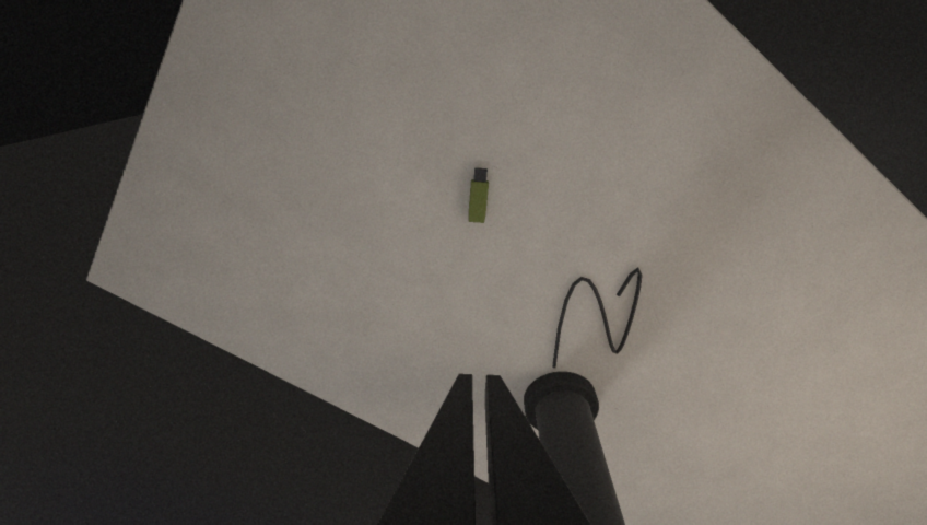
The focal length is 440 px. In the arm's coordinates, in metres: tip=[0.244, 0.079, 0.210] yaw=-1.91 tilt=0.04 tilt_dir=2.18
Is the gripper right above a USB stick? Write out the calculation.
USB stick: at (478, 196)
Where the gripper would land: (478, 188)
Gap right in the image ≈ 0.000 m
Gap up in the image ≈ -0.007 m
Image right, in the arm's axes = (cos(yaw), sin(yaw)) = (cos(-1.91), sin(-1.91)) = (-0.333, -0.943)
Image up, in the arm's axes = (-sin(yaw), cos(yaw)) = (0.943, -0.333)
Move = gap right × image right + gap up × image up = 0.000 × (-0.333, -0.943) + (-0.007) × (0.943, -0.333) = (-0.007, 0.002) m
Target = tip + move = (0.244, 0.079) + (-0.007, 0.002) = (0.237, 0.081) m
Length of the move = √((-0.007)² + 0.002²) = 0.007 m
Lined up (within 0.02 m)? 0.007 < 0.02, so yes
